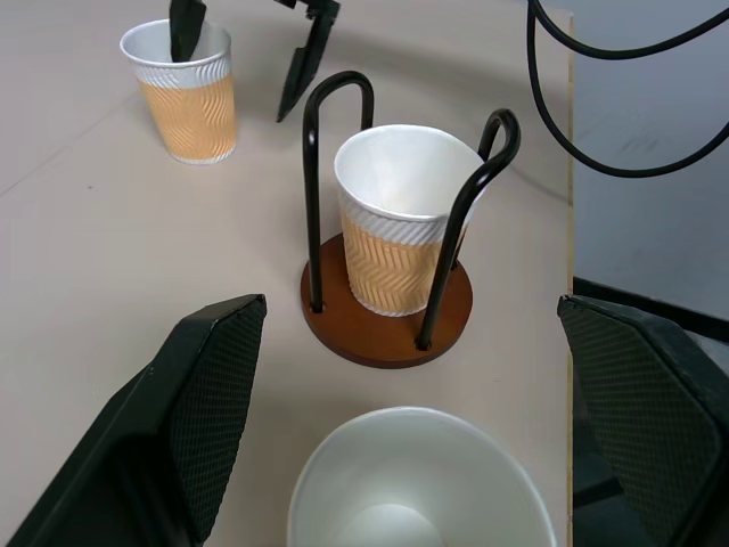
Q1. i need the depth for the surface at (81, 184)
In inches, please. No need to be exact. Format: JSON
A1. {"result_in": 13}

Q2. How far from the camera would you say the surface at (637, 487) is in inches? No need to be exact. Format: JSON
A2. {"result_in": 3}

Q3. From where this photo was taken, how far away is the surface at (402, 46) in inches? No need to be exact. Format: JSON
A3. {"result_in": 19}

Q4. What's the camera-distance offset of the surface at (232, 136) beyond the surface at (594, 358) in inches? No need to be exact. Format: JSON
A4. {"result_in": 10}

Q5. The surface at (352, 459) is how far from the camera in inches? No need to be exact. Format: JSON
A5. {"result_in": 6}

